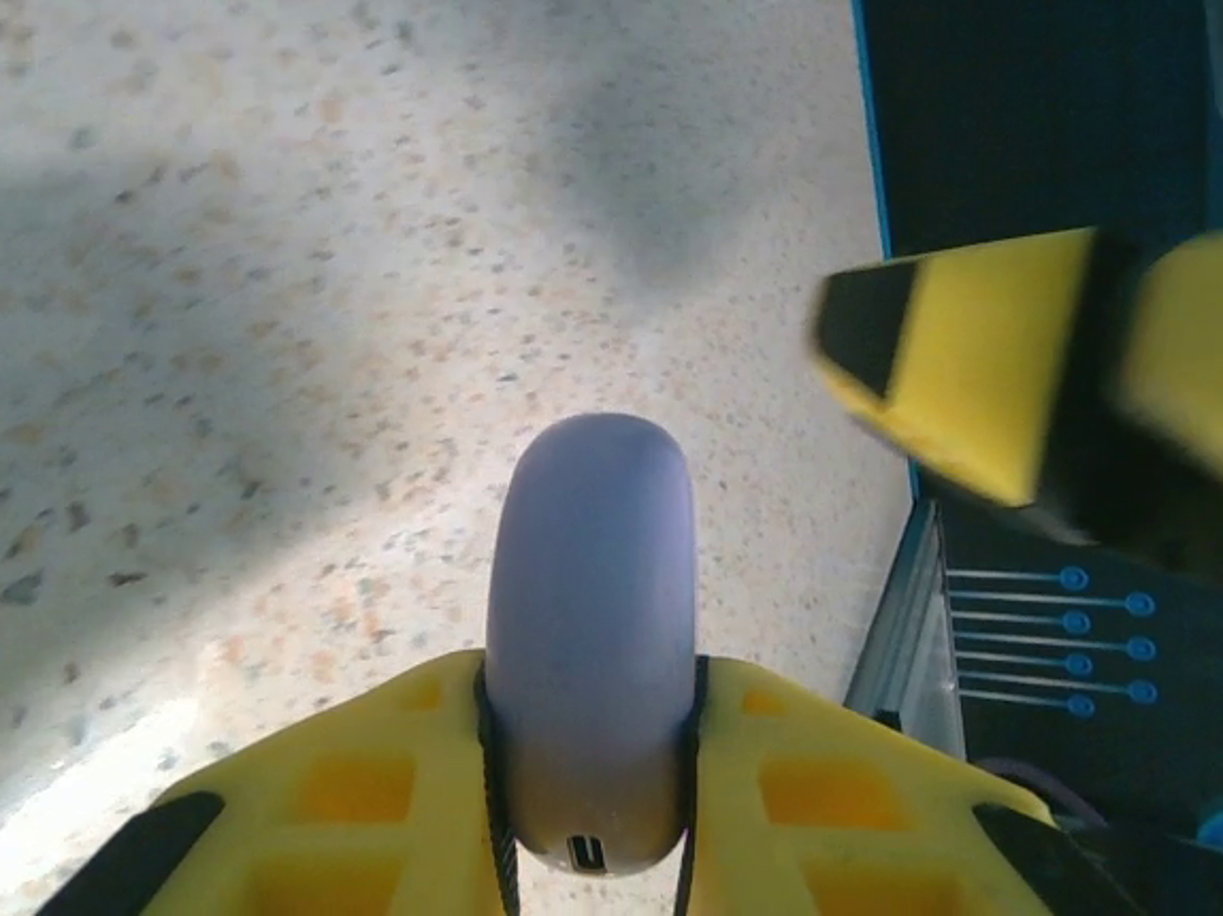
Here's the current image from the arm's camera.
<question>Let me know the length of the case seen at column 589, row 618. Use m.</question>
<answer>approx. 0.044 metres</answer>
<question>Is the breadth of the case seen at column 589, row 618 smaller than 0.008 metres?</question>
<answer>no</answer>
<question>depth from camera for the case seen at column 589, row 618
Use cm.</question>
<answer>approx. 7.2 centimetres</answer>
